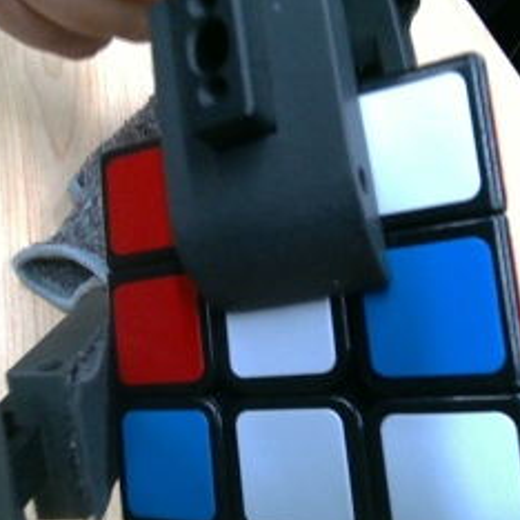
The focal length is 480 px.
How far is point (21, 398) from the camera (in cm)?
6.6
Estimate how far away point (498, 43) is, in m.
1.348
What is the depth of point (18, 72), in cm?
21.3
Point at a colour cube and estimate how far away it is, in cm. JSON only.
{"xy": [330, 412], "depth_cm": 8.2}
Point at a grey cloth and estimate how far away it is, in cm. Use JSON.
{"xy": [61, 267], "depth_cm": 16.7}
